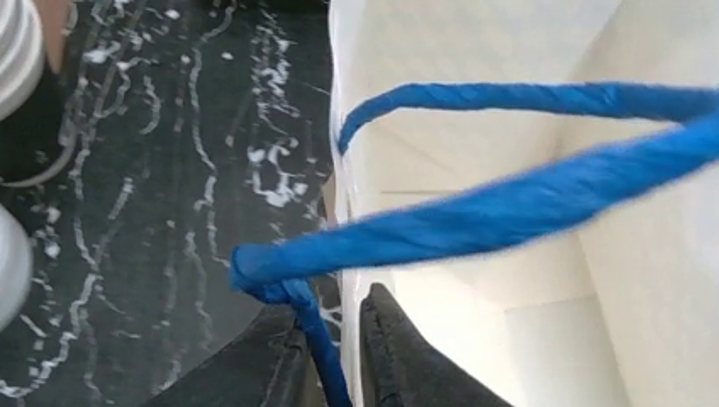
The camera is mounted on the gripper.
point (290, 143) depth estimate - 18.0 in.
true distance point (167, 323) to point (161, 16) - 8.1 in.
point (214, 270) camera range - 16.7 in.
more distant of point (167, 323) / point (236, 33) - Point (236, 33).
distance camera to point (172, 397) - 3.4 in.
